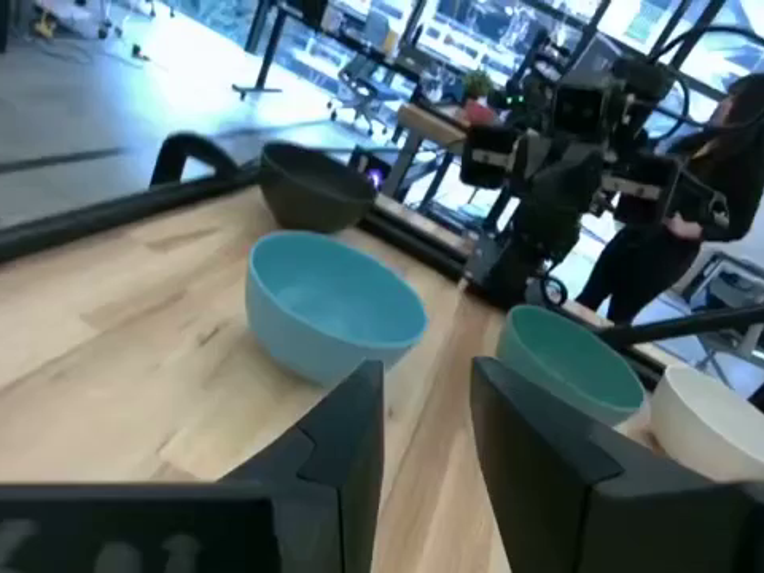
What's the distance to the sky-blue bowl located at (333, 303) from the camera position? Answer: 0.468m
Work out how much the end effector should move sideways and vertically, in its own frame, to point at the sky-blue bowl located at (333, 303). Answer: left by 0.051m, down by 0.114m
